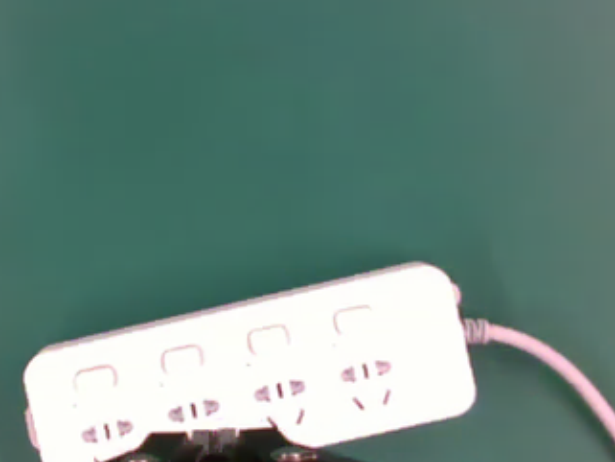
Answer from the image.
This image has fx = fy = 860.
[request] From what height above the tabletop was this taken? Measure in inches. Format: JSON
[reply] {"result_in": 12.6}
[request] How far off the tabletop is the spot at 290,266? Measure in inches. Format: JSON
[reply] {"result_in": 0.0}
